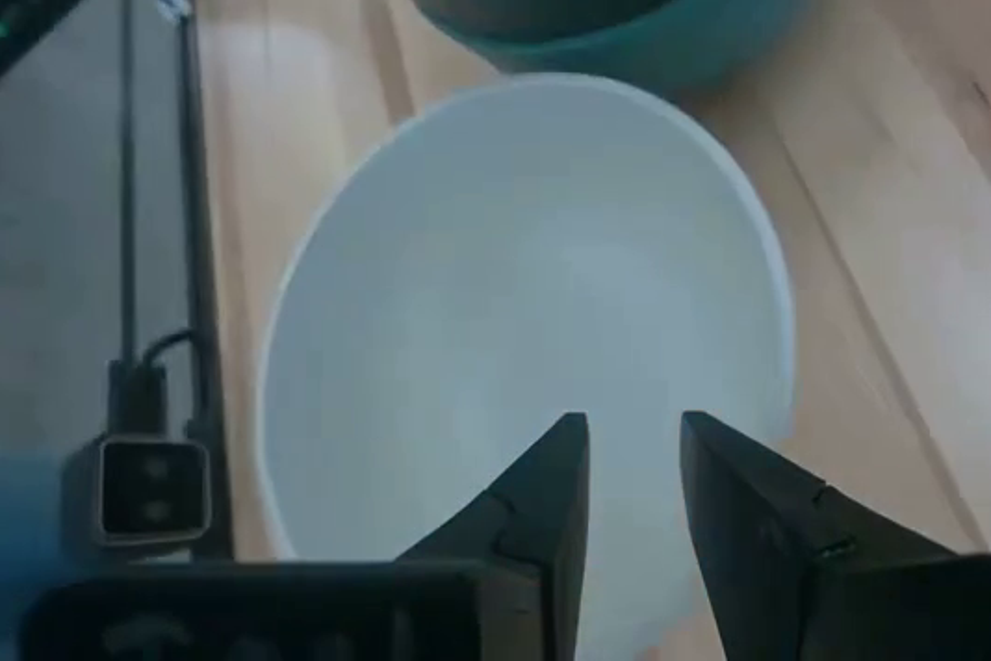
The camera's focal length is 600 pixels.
Want the teal bowl near [674, 49] farther from the image centre? Push it from which side, left or right? Left.
If the teal bowl near [674, 49] were dragged vertically to the bottom of the photo, would the bottom-right quarter contain it? Yes.
